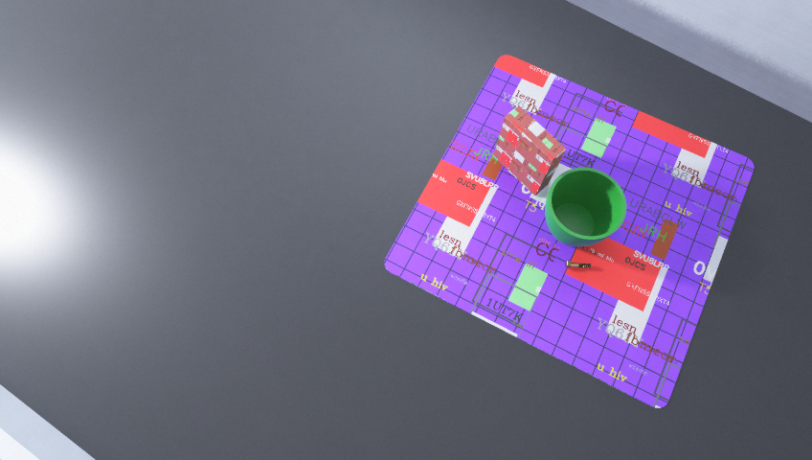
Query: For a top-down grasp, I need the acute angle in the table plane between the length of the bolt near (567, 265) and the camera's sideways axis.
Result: Approx. 4 deg.
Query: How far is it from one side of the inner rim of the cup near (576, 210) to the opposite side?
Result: Approx. 8.5 cm.
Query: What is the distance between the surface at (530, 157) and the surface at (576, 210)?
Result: Approx. 10.7 cm.
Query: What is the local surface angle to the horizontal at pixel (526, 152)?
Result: Approx. 90 deg.
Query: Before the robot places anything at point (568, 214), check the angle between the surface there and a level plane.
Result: Approx. 0 deg.
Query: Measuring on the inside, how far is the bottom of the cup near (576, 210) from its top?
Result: Approx. 6.8 cm.
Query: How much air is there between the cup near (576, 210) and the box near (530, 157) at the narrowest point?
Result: Approx. 1.2 cm.
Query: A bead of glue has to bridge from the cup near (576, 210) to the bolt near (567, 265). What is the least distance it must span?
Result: Approx. 1.8 cm.
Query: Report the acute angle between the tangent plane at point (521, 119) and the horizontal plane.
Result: Approx. 0 deg.
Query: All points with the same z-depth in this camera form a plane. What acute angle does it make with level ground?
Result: Approx. 20 deg.
